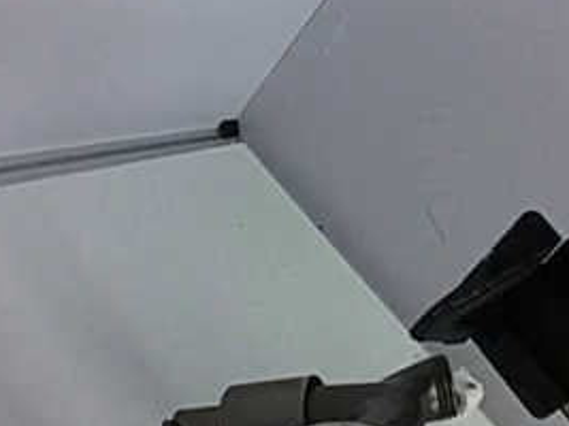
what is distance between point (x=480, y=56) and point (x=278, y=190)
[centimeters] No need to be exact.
31 cm
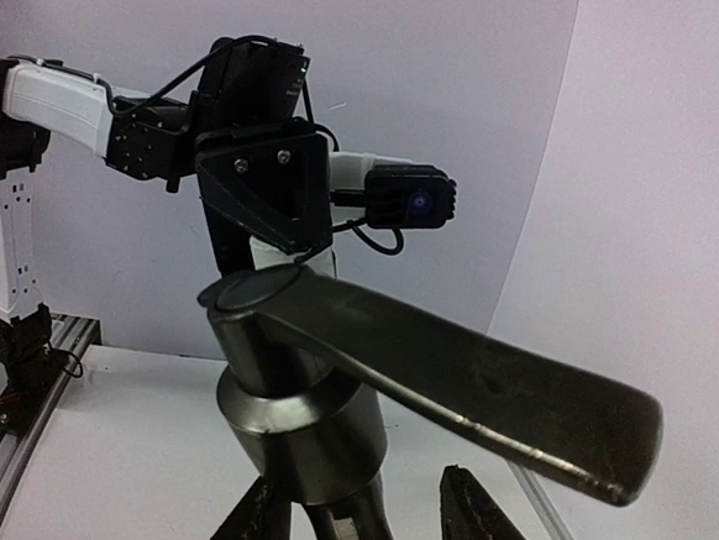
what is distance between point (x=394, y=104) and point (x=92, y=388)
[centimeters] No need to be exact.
65 cm
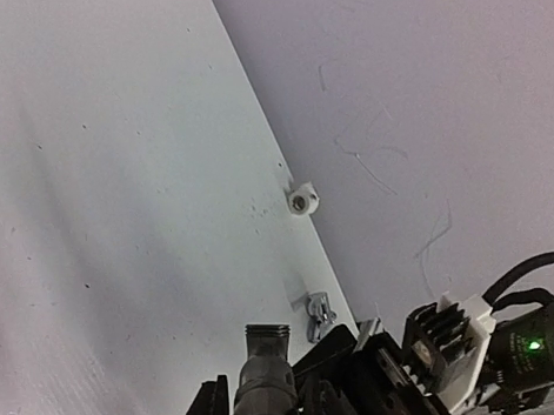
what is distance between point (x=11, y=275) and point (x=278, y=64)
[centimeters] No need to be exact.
56 cm
